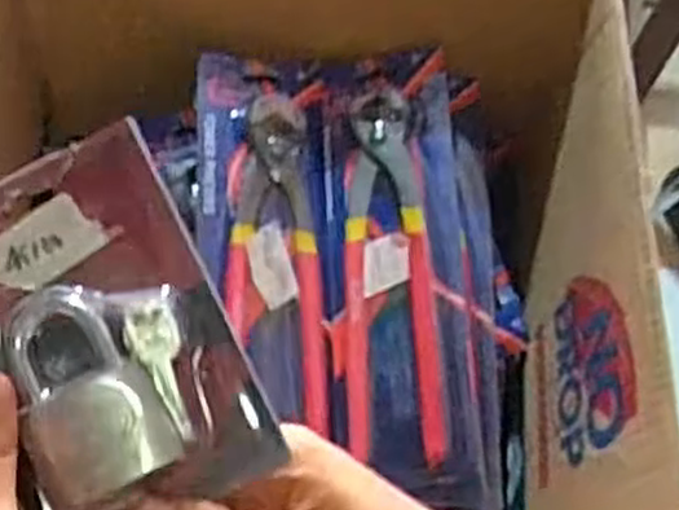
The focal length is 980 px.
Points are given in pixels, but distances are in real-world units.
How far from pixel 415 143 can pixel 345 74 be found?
0.234 ft

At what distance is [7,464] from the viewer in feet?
1.062

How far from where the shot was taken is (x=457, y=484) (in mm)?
503

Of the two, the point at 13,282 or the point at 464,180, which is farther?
the point at 464,180

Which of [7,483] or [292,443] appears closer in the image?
[7,483]

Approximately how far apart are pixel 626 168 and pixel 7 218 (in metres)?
0.298

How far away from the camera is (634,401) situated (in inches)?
18.07

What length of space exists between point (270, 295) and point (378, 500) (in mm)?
193

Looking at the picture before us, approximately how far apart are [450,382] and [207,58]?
0.767 ft

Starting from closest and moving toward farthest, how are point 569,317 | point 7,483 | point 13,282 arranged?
point 7,483 < point 13,282 < point 569,317

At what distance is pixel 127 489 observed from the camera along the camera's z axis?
0.335 meters

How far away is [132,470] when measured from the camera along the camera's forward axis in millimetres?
337

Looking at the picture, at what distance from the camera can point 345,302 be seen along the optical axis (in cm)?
54.0

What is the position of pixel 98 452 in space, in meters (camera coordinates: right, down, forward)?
(-0.085, 0.070, 0.337)

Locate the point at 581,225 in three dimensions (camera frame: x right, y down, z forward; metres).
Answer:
(0.129, -0.015, 0.545)

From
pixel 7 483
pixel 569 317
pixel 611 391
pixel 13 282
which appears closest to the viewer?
pixel 7 483

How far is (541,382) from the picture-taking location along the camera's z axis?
569 mm

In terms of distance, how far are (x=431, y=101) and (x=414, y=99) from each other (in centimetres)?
1.1

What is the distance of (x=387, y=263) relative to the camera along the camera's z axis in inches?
21.40

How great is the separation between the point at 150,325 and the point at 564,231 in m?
0.300

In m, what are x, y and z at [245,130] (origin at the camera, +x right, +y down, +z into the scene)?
(-0.054, -0.071, 0.560)

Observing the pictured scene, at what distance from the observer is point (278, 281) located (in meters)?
0.525

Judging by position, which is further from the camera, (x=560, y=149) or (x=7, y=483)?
(x=560, y=149)
